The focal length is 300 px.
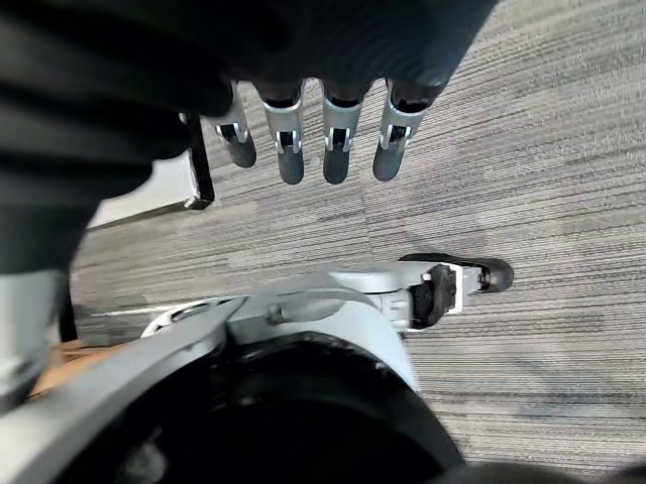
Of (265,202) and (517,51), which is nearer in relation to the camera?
(517,51)

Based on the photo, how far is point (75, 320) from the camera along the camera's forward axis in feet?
3.372

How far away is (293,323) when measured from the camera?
0.117 metres

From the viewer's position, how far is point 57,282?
0.245 ft

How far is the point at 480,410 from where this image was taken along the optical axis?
0.569 m

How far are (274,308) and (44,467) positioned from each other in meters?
0.074

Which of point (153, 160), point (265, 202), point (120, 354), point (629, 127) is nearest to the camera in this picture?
point (153, 160)

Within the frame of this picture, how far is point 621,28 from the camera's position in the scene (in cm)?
45.2

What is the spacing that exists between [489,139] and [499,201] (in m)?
0.109

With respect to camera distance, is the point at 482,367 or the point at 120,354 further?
the point at 482,367

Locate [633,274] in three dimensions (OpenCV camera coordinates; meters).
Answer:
(0.492, 0.032, 0.463)

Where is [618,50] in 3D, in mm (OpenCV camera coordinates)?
(473, -317, 458)

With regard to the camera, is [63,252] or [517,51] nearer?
[63,252]

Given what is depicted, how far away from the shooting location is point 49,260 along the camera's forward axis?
0.226 feet

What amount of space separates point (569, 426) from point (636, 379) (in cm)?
12.6

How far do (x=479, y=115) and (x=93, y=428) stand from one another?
2.103ft

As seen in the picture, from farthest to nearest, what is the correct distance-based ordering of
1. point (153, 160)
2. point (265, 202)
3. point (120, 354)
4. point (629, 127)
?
point (265, 202), point (629, 127), point (120, 354), point (153, 160)

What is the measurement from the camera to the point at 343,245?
0.643m

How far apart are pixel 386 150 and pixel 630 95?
59.9 cm

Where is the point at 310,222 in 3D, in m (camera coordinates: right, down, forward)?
(-0.010, -0.069, 0.668)

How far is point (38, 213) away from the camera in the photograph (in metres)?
0.061

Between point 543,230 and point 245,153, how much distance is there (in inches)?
21.59

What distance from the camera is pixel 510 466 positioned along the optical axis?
0.069 m
